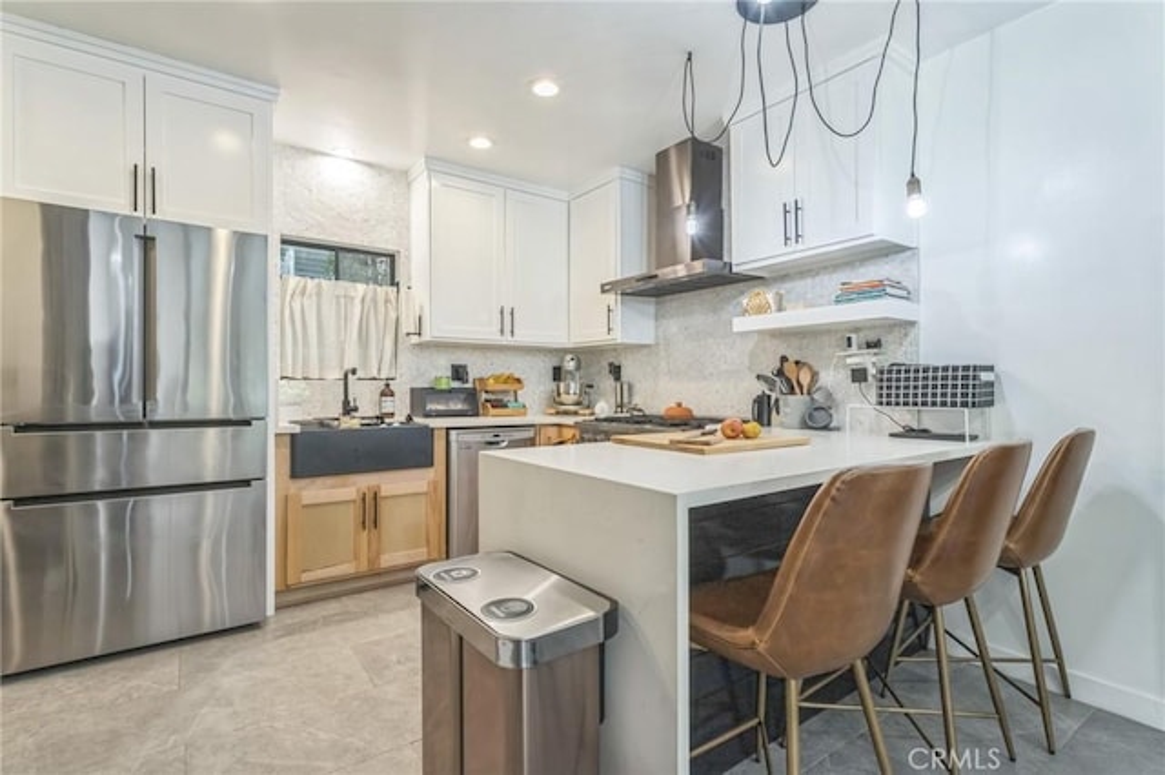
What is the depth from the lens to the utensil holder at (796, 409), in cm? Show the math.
Edge pixels: (777, 406), (812, 406)
Actual span across the line of sight ~ 18.0 cm
Apparent span = 812 - 777 = 35 px
Focal length ~ 580 px
Distance = focal length * actual span / apparent span = 580 * 18.0 / 35 = 298.3 cm
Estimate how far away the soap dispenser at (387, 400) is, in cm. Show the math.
Edge pixels: (388, 381), (386, 420)
Actual span across the line of sight ~ 25.7 cm
Apparent span = sqrt((388 - 386)**2 + (420 - 381)**2) = 39 px
Distance = focal length * actual span / apparent span = 580 * 25.7 / 39 = 382.2 cm
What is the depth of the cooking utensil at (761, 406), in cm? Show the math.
Edge pixels: (764, 391), (760, 425)
Actual span across the line of sight ~ 18.5 cm
Apparent span = sqrt((764 - 760)**2 + (425 - 391)**2) = 34 px
Distance = focal length * actual span / apparent span = 580 * 18.5 / 34 = 315.6 cm
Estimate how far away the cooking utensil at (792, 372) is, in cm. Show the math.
Edge pixels: (787, 356), (794, 394)
Actual span across the line of sight ~ 20.8 cm
Apparent span = sqrt((794 - 787)**2 + (394 - 356)**2) = 39 px
Distance = focal length * actual span / apparent span = 580 * 20.8 / 39 = 309.3 cm
